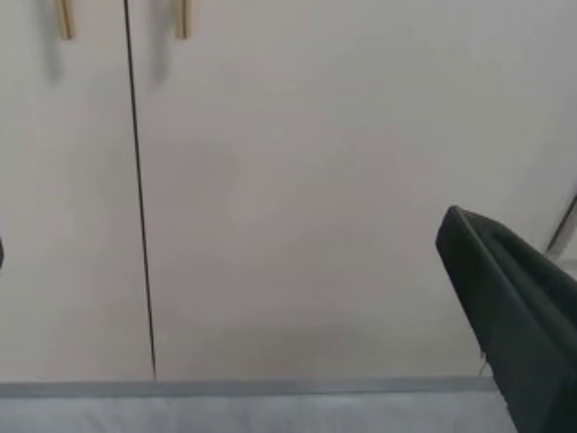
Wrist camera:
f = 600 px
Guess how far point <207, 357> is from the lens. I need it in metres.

Its depth is about 0.674 m.

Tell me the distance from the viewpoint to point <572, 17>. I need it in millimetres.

About 480 mm.

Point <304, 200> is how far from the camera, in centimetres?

54.7 cm.

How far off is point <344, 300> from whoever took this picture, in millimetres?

Depth: 646 mm.

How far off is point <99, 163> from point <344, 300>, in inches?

My estimate is 11.9 in.

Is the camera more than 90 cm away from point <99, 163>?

no

